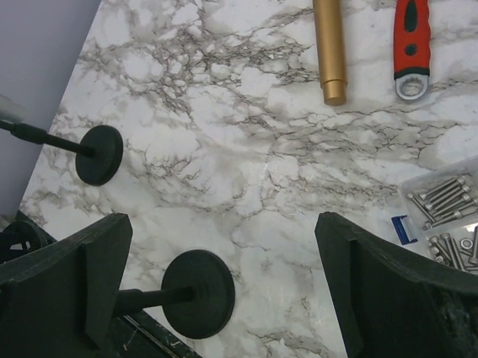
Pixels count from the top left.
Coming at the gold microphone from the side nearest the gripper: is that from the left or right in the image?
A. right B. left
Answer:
B.
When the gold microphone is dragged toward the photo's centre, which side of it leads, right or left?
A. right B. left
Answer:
B.
